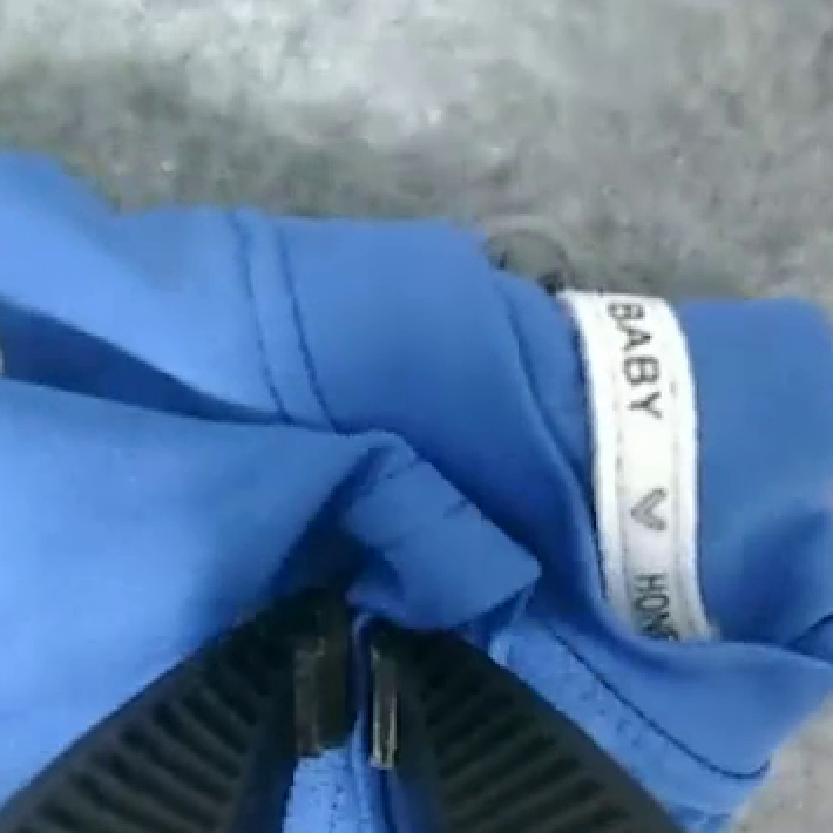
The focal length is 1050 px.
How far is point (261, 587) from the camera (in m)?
0.12
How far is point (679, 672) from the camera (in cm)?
12.1
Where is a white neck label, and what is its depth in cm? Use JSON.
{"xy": [639, 461], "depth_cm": 11.4}
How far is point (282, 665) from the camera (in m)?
0.12
